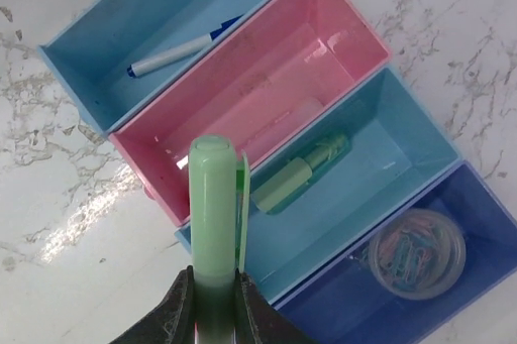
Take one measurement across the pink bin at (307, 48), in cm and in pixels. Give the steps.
Real size ≈ 16.5 cm
Edges: (142, 180), (355, 9)
Size in the image = √((355 − 142)² + (180 − 9)²) = 273 px
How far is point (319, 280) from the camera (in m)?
0.314
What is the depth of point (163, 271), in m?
0.331
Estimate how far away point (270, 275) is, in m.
0.317
